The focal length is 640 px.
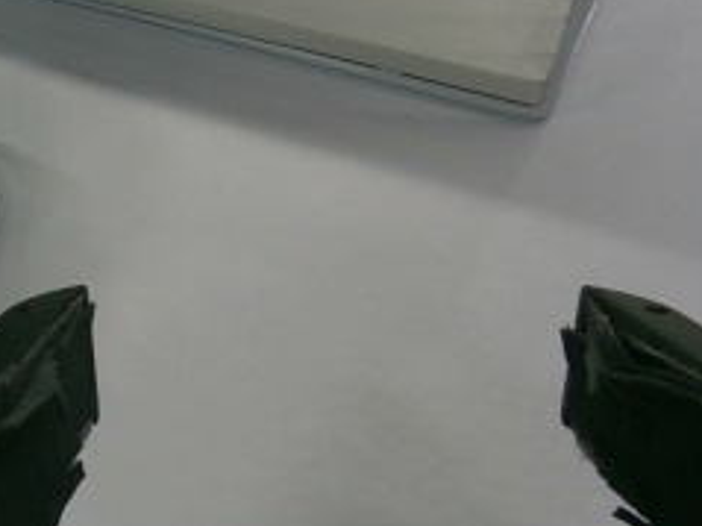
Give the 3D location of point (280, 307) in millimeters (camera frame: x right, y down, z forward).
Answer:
(-21, 13, 188)

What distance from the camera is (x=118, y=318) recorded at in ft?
0.602

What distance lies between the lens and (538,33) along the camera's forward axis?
248mm

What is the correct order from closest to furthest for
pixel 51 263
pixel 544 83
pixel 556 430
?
pixel 556 430
pixel 51 263
pixel 544 83

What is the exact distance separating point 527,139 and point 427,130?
3.4 cm

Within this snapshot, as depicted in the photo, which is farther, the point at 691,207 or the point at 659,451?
the point at 691,207

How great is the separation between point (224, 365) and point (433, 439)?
59mm

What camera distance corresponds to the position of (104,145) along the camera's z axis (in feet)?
0.757

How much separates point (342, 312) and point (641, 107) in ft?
0.459

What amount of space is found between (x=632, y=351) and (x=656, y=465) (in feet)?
0.046

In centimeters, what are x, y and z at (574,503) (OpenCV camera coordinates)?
(5.2, 5.7, 15.5)

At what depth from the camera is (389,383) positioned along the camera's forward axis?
173mm

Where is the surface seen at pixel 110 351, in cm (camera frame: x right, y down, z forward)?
(-7.0, 2.5, 17.7)

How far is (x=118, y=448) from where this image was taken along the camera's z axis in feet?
0.520

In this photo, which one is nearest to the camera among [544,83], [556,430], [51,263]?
[556,430]

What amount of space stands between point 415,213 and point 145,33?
0.153 m

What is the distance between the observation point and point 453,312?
0.616ft

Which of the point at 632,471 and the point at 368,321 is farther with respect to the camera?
the point at 368,321

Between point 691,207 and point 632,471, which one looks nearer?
point 632,471

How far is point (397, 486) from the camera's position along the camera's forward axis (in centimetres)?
15.6

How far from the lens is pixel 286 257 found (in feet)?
0.654

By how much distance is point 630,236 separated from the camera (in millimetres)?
207

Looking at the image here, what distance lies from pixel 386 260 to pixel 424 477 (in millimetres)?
68
